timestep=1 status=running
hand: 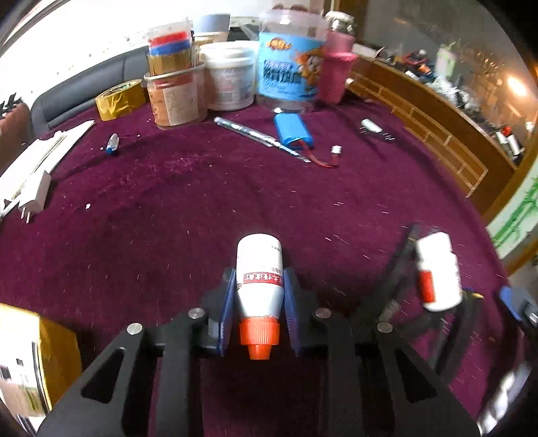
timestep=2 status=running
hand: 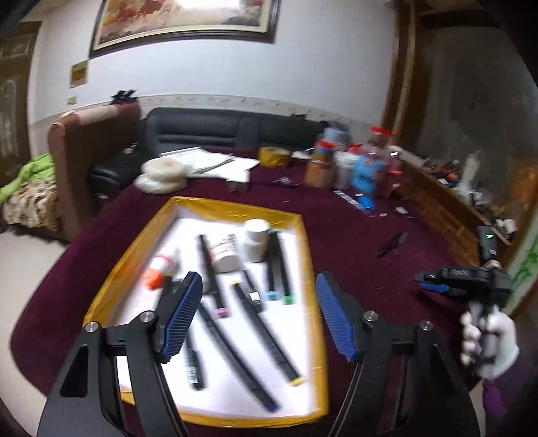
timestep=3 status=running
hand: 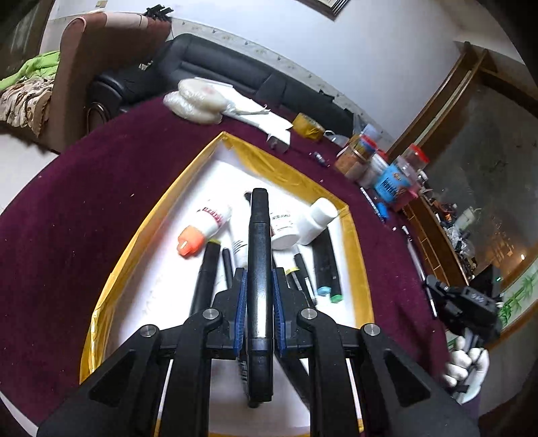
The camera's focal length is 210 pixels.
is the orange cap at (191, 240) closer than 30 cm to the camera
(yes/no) Yes
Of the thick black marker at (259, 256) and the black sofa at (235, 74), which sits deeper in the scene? The black sofa
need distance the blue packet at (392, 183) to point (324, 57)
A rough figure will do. 140 cm
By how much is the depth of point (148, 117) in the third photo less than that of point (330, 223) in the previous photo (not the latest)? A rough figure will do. 16 cm
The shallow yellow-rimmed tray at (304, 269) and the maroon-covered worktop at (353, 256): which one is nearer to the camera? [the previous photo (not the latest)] The shallow yellow-rimmed tray
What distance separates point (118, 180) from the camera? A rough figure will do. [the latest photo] 18 cm
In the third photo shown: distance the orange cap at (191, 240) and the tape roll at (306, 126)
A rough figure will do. 56 cm
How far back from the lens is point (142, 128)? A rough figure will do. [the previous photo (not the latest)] 140 cm
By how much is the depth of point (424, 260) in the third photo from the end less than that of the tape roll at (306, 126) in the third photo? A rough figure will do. 47 cm
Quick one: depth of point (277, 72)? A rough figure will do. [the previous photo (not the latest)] 143 cm
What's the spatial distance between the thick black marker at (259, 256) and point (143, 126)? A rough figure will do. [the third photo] 26 cm
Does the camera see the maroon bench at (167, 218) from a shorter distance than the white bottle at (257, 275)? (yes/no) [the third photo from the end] No
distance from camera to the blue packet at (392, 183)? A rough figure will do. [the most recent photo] 53 cm
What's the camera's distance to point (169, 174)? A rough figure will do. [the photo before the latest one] 43 cm
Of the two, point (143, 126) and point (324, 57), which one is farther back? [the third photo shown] Point (324, 57)
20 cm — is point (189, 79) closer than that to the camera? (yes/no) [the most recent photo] No
